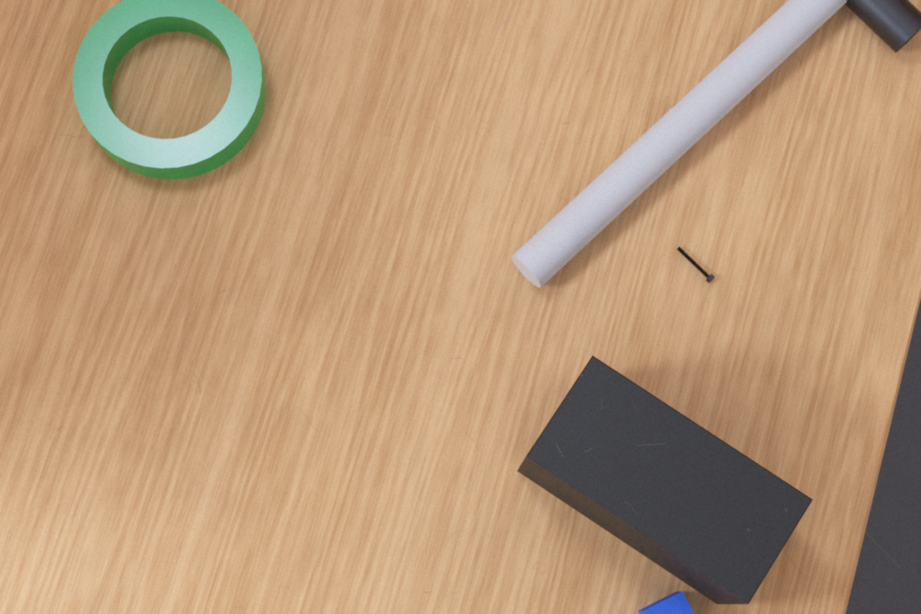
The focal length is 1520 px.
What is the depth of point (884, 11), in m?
0.907
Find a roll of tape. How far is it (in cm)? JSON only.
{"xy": [191, 147], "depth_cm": 88.4}
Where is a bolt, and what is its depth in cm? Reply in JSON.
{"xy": [696, 265], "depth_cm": 89.6}
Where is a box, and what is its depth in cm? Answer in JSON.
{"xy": [665, 485], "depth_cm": 78.5}
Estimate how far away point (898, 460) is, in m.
1.514
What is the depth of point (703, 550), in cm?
77.9
